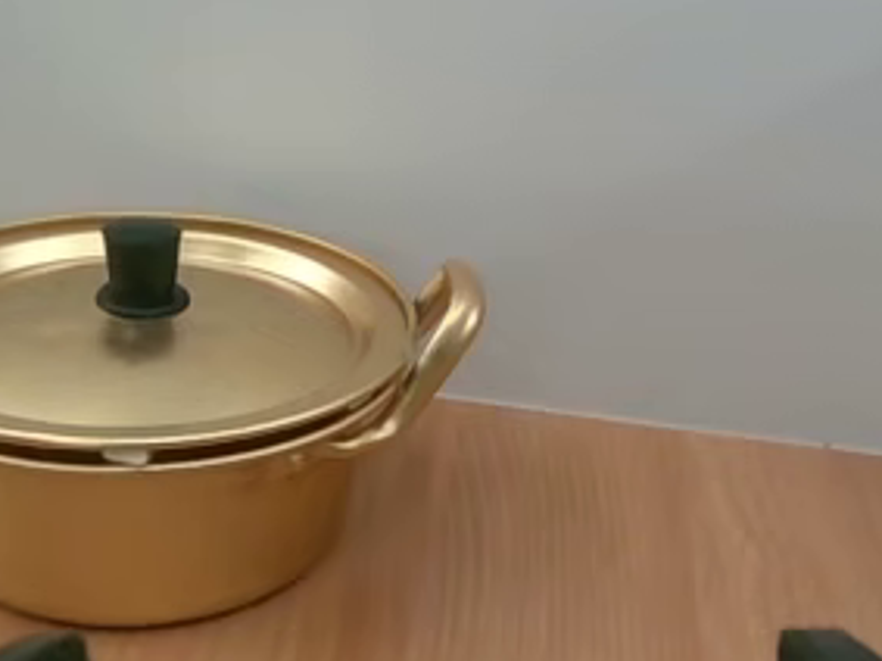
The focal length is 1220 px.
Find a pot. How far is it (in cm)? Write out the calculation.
Position in the image: (126, 525)
Opposite edges: (113, 216), (113, 628)
Span in the image = 628 - 216 = 412 px
Actual span ≈ 12.5 cm
Depth = focal length · actual span / span in the image = 1220 · 12.5 / 412 = 37.0 cm
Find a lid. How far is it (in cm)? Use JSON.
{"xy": [20, 344], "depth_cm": 35.7}
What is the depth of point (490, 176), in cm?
47.1
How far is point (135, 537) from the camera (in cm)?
34.0
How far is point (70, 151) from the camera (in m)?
0.474
